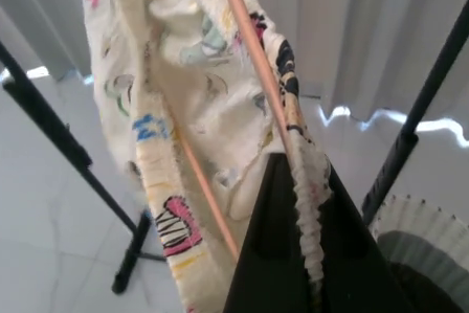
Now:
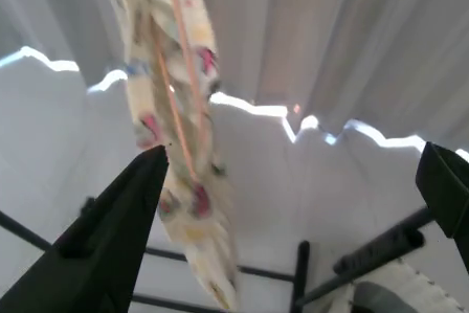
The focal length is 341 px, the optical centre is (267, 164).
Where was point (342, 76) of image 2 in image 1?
[366, 64]
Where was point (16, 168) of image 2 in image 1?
[96, 165]
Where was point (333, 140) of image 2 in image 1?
[365, 127]
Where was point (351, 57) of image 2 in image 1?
[371, 44]
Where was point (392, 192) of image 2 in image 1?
[426, 169]
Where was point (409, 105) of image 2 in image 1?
hidden
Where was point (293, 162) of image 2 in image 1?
[329, 149]
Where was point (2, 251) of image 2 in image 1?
[89, 230]
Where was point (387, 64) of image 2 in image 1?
[405, 47]
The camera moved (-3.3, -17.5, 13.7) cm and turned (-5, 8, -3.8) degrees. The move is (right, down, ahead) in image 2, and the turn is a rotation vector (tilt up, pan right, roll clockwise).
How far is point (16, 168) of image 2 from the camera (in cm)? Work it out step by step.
Same point in image 1: (96, 165)
Lens distortion: too large to triangulate
Depth: about 113.6 cm
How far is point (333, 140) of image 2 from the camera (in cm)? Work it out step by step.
Same point in image 1: (365, 127)
Lens distortion: small
With the camera's turn undone = (365, 127) rotated by (5, -8, 3.8) degrees = (319, 103)
Shift in y = 103 - 140 = -37 px
Pixels from centre = 103 - 164 = -61 px
Depth = (focal length * move down - pixels from centre * move ahead) / shift = (341 * (-17.5) - (-61) * 13.7) / (-37) = (-5967.5 - (-835.7)) / (-37) = -5131.8 / (-37) = 138.7 cm
